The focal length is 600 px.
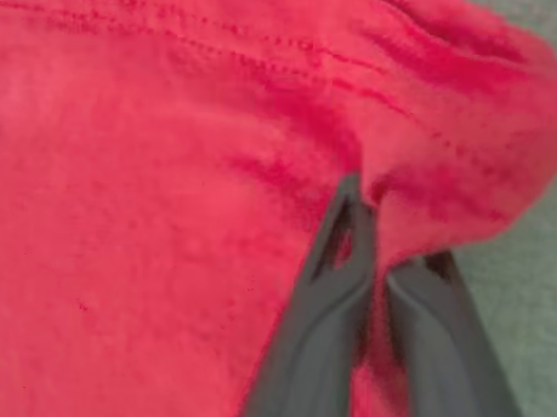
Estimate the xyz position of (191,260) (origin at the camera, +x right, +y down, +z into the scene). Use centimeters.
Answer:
(-1.9, 1.1, 13.3)

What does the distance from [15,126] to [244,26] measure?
0.062 metres

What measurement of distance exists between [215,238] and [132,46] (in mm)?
47

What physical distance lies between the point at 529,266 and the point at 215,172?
2.65 inches

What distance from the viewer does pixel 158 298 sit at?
137mm

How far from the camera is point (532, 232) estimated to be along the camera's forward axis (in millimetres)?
106

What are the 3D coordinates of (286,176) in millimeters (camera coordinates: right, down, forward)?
(2, -7, 124)

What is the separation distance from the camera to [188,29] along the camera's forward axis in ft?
0.431

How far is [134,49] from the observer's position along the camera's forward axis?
136 millimetres

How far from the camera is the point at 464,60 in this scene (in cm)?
10.5

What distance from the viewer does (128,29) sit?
0.137m

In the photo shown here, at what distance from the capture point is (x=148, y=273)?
137mm

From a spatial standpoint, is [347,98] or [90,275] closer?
[347,98]

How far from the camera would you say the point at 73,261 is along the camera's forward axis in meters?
0.144

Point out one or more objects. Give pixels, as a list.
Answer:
- red hem (469,136)

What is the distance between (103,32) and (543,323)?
4.45 inches
